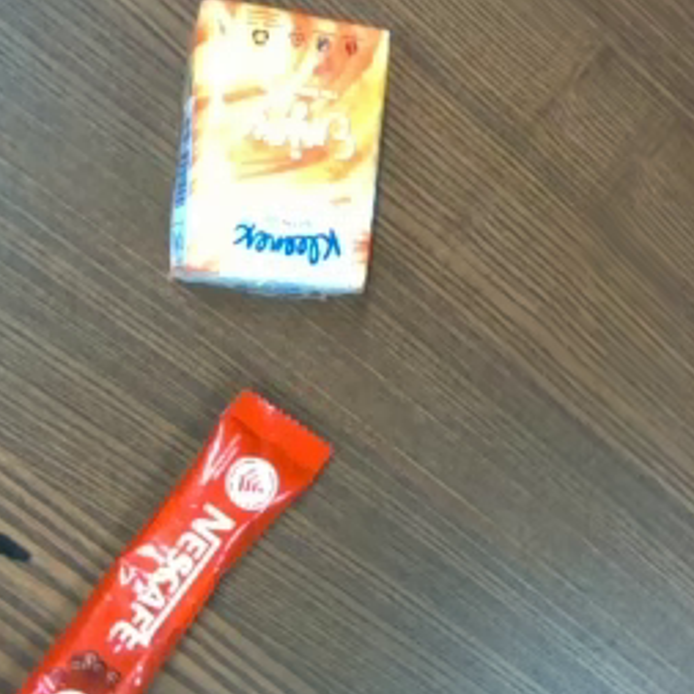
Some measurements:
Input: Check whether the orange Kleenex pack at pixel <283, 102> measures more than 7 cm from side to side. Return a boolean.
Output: false
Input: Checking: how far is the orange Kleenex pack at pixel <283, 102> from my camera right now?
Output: approx. 23.9 cm
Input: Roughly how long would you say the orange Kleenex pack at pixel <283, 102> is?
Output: approx. 7.5 cm
